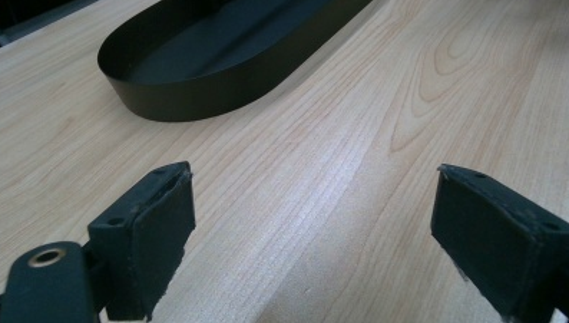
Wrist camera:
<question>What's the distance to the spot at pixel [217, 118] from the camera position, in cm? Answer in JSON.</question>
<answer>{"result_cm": 20.6}</answer>
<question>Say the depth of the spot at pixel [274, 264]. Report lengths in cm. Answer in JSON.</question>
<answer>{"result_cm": 13.2}</answer>
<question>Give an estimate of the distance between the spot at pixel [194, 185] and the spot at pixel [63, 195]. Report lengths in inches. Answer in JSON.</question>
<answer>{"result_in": 3.2}</answer>
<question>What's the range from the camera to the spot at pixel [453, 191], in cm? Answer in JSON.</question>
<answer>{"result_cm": 8.4}</answer>
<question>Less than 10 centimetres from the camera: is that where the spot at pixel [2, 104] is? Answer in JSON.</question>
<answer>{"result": false}</answer>
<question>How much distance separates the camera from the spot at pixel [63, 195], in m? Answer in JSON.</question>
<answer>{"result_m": 0.180}</answer>
